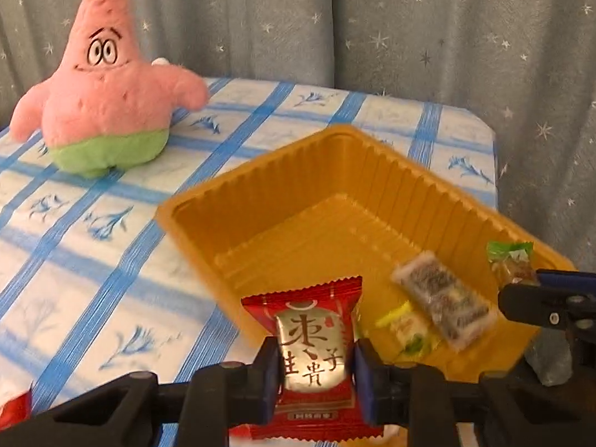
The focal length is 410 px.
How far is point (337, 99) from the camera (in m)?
0.596
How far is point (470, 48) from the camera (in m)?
0.552
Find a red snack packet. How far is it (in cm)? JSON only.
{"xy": [311, 321], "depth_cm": 14.9}
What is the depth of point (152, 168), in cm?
47.5
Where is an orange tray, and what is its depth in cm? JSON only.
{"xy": [333, 205], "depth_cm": 41.6}
